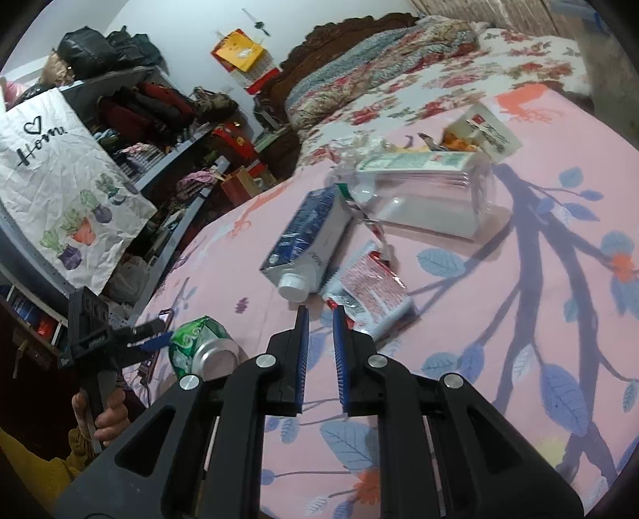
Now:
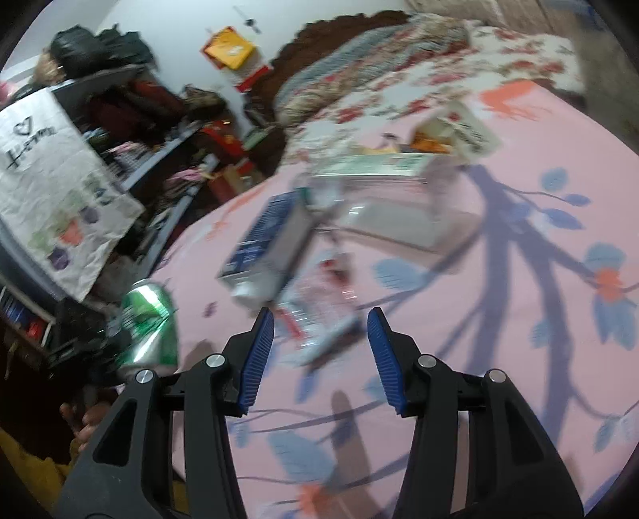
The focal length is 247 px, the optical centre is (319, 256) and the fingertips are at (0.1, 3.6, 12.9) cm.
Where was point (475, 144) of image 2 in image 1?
[499, 145]
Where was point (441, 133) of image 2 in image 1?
[469, 134]
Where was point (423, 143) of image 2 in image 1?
[454, 142]
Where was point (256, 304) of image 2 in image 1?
[301, 295]
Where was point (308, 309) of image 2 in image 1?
[356, 298]
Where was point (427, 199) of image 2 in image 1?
[469, 194]
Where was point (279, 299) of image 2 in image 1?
[324, 290]
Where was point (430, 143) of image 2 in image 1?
[461, 143]
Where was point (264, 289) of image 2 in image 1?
[309, 281]
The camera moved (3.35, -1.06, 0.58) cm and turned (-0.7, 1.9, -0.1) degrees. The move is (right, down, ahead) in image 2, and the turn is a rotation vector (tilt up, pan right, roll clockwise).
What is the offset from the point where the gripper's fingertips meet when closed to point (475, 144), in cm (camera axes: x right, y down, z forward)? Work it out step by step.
Match in image 1: (499, 145)
Lens distortion: too large to triangulate
Depth by eye: about 20.5 cm
Right of the camera: about 16.8 cm
Down from the camera: about -12.1 cm
From the fingertips = (right, down, depth) - fingertips = (16.8, -12.1, 20.5) - (0.1, 3.6, 12.9) = (16.7, -15.7, 7.6) cm
Would closing now pinch that exact spot? no
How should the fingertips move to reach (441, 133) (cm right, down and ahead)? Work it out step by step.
Match in image 1: (469, 134)
Lens distortion: too large to triangulate
Depth by eye: about 21.1 cm
Right of the camera: about 12.8 cm
Down from the camera: about -12.8 cm
From the fingertips = (right, down, depth) - fingertips = (12.8, -12.8, 21.1) - (0.1, 3.6, 12.9) = (12.7, -16.4, 8.2) cm
Would closing now pinch that exact spot? no
